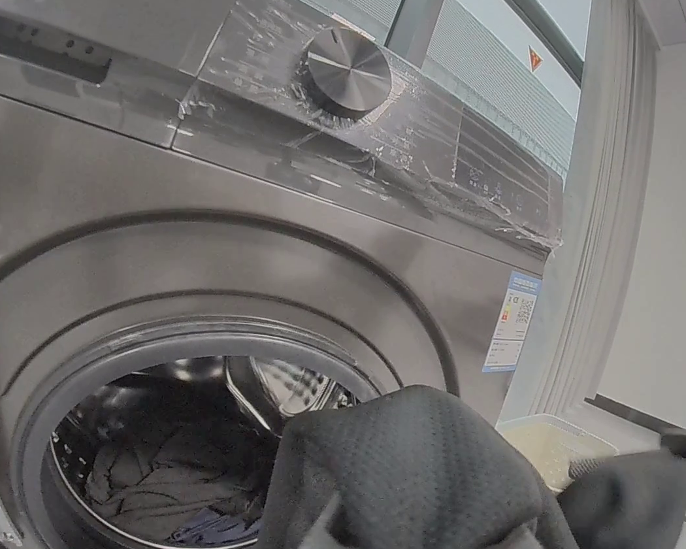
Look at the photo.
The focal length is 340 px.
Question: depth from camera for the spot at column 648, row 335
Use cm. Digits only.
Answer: 164.6

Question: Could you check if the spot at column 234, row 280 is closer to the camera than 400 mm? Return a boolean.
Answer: true

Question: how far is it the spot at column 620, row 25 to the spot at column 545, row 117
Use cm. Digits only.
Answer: 93.6

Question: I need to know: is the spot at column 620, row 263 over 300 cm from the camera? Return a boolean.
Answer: false

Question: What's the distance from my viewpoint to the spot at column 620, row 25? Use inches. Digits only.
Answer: 49.3

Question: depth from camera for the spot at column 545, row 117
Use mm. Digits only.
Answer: 1374

